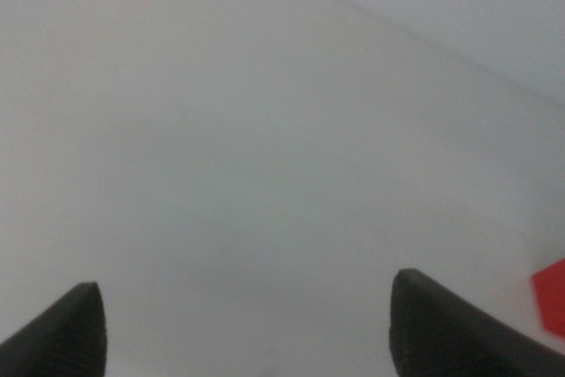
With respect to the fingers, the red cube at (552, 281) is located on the right.
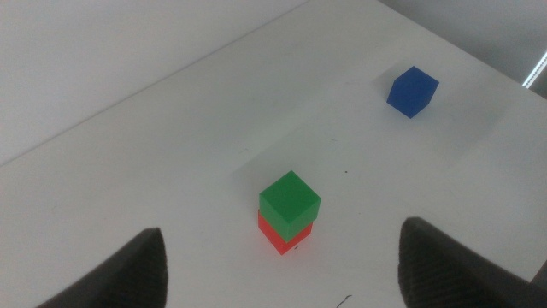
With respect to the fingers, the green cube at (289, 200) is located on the right.
